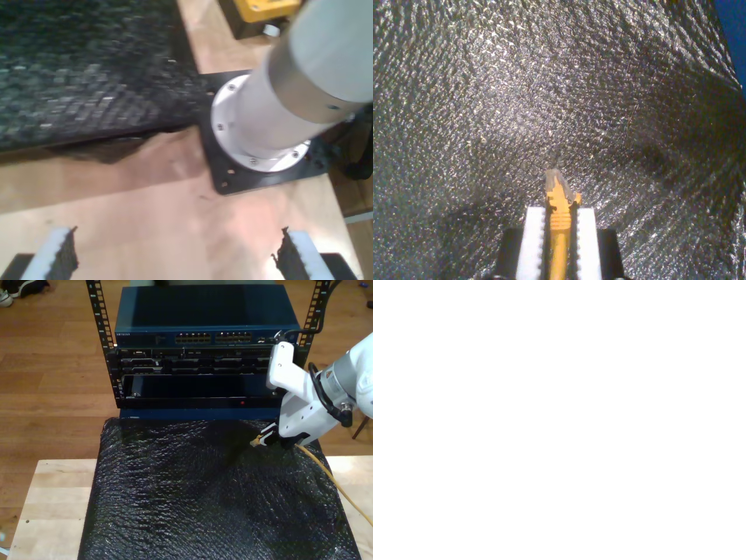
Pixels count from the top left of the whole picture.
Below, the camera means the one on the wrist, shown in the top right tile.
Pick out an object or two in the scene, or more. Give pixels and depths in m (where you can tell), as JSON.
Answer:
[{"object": "clear plastic plug", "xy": [558, 185]}, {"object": "cable", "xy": [558, 248]}, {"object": "black textured mat", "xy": [489, 105], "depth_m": 0.322}]

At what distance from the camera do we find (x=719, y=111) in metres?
0.342

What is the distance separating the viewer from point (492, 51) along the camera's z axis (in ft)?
1.080

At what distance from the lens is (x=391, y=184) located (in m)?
0.305

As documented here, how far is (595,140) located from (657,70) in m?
0.092

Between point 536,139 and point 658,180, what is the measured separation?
0.117 meters

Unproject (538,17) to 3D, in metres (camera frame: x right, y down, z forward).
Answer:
(-0.024, -0.115, 0.338)

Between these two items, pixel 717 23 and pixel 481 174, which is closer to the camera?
pixel 481 174

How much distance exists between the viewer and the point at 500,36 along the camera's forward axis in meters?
0.332

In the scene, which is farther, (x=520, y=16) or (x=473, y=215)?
(x=520, y=16)

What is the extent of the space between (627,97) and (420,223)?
0.706 ft

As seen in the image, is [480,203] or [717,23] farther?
[717,23]

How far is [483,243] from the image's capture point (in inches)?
11.94

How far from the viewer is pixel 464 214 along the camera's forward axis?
30.6 cm

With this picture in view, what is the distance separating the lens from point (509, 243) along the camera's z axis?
8.06 inches

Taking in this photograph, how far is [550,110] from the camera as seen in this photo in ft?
1.072

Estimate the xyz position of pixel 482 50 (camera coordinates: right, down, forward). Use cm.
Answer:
(-7.5, -8.1, 32.8)

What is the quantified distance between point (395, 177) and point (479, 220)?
8.0 centimetres
